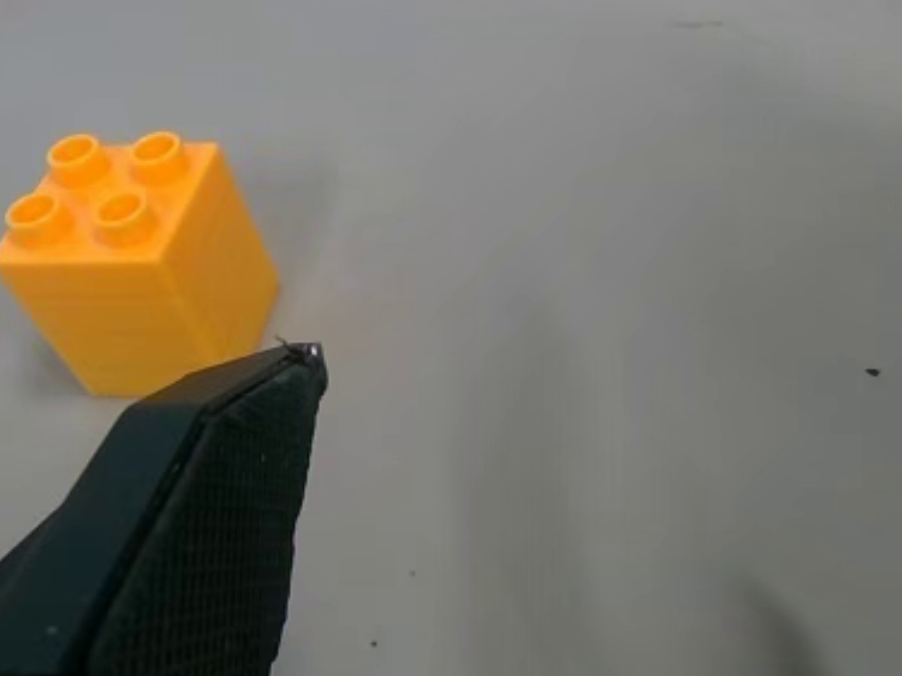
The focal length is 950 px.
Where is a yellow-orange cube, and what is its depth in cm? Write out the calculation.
Location: (137, 257)
Endpoints: (23, 308), (245, 204)
Size in pixels = sqrt((245 - 23)^2 + (308 - 204)^2) = 245 px
Actual size: about 4.1 cm
Depth = focal length * actual size / size in pixels = 950 * 4.1 / 245 = 15.9 cm
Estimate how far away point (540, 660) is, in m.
0.137
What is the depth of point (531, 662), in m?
0.137
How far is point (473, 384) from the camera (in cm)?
17.7
